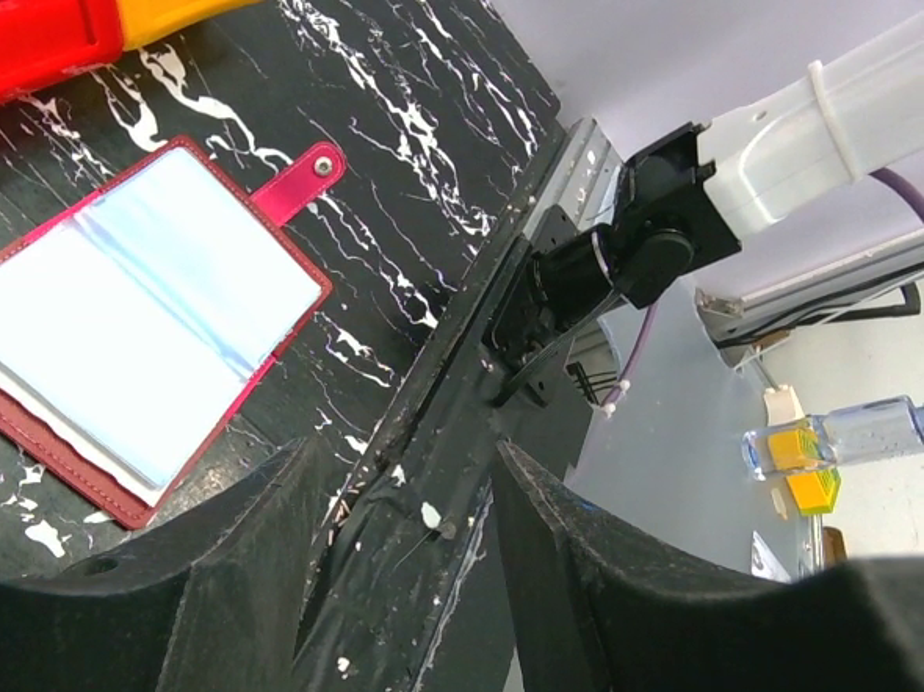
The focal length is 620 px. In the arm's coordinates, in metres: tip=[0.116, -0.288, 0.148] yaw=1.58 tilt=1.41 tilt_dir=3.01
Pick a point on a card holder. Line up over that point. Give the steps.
Card holder: pixel (303, 180)
Going straight down, the gripper lands at: (176, 544)
Error right in the image ~ 0.022 m
Error up in the image ~ 0.189 m
Image right, in the arm's axes = (cos(yaw), sin(yaw)) = (cos(1.58), sin(1.58)) = (-0.009, 1.000)
Image up, in the arm's axes = (-sin(yaw), cos(yaw)) = (-1.000, -0.009)
Move = error right * image right + error up * image up = 0.022 * (-0.009, 1.000) + 0.189 * (-1.000, -0.009) = (-0.189, 0.020) m
New position = tip + move = (0.116, -0.288) + (-0.189, 0.020) = (-0.073, -0.268) m
Length of the move = sqrt((-0.189)**2 + 0.020**2) = 0.190 m
Already lined up (within 0.02 m)? 0.190 >= 0.02, so no
